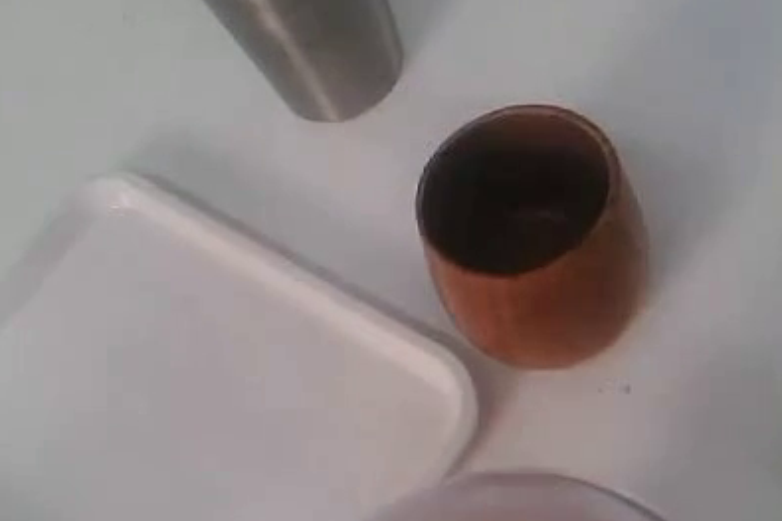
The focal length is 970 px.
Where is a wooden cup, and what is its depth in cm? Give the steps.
Pixel: (531, 218)
Edge pixels: (482, 118), (585, 356)
Size in pixels = √((585 - 482)² + (356 - 118)²) = 259 px
True size ≈ 8.3 cm
Depth = focal length × true size / size in pixels = 970 × 8.3 / 259 = 31.1 cm
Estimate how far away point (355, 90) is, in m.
0.41
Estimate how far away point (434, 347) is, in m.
0.35
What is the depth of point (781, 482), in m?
0.30
